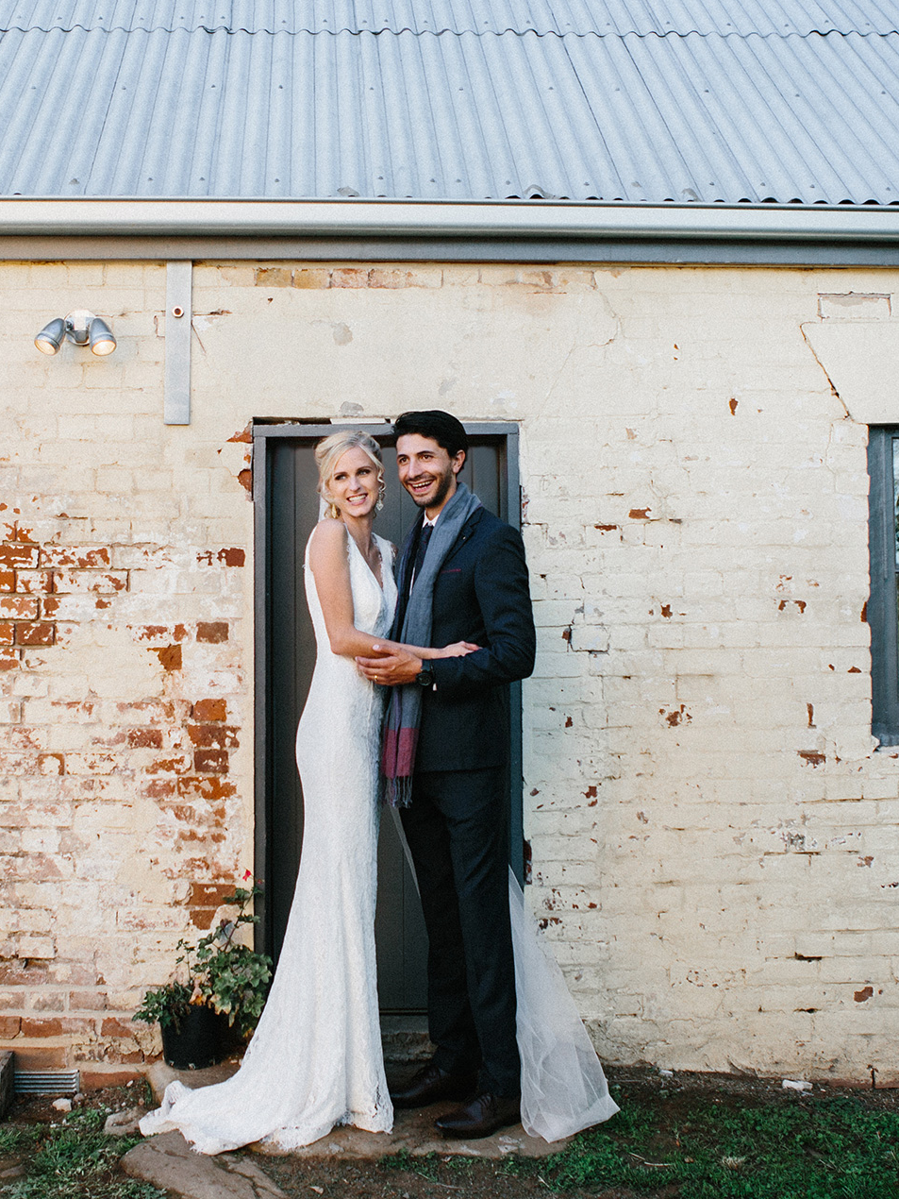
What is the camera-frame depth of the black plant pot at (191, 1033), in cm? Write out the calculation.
Edge pixels: (161, 1035), (230, 1035)
Actual span across the view ≈ 23.7 cm
Apparent span = 230 - 161 = 69 px
Focal length ≈ 1010 px
Distance = focal length * actual span / apparent span = 1010 * 23.7 / 69 = 346.9 cm
